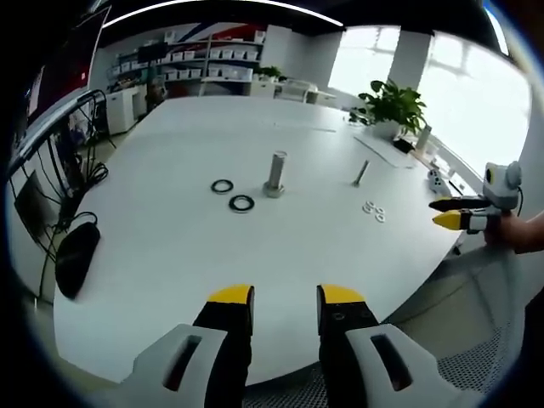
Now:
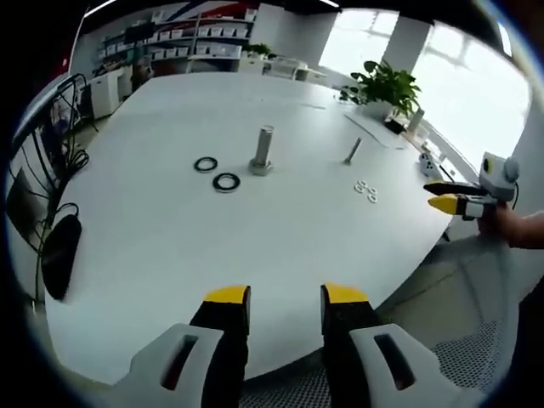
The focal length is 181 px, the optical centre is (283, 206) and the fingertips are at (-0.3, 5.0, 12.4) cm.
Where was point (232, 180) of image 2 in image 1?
[247, 202]
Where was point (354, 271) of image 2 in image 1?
[362, 285]
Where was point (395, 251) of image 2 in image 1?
[404, 265]
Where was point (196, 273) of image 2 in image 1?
[208, 282]
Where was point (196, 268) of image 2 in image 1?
[208, 278]
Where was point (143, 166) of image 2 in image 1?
[160, 184]
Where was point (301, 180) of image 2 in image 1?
[312, 202]
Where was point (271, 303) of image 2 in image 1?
[276, 309]
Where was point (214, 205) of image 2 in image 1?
[228, 224]
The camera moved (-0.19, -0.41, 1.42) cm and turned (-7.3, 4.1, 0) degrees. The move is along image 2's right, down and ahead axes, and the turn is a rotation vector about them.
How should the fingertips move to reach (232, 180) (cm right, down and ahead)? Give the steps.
Match in image 1: (247, 202)
Lens distortion: small
With the camera's turn undone = (247, 202) rotated by (7.3, -4.1, 0) degrees = (233, 178)
Parallax in y = 178 - 180 = -2 px, too small to triangulate
Depth: about 23.5 cm
Right of the camera: about -6.9 cm
Down from the camera: about -3.6 cm
Offset = (right, down, depth) - fingertips = (-6.9, -3.6, 23.5) - (-0.3, 5.0, 12.4) = (-6.6, -8.6, 11.1) cm
Between the fingers? no
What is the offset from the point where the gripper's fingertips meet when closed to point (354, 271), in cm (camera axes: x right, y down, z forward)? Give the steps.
Match in image 1: (362, 285)
Lens distortion: too large to triangulate
Depth: about 19.0 cm
Right of the camera: about 8.4 cm
Down from the camera: about 7.6 cm
Offset = (right, down, depth) - fingertips = (8.4, 7.6, 19.0) - (-0.3, 5.0, 12.4) = (8.7, 2.6, 6.6) cm
Between the fingers? no
